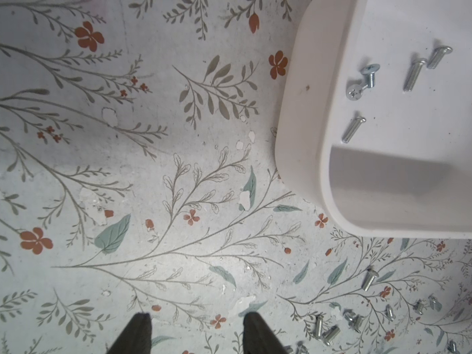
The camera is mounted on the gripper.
### how far left right up down to get on the screw near (x=416, y=65)
7.0 inches to the right, 3.8 inches up

### What's the approach-axis offset to the screw near (x=416, y=65) from the fingertips?
5.9 inches

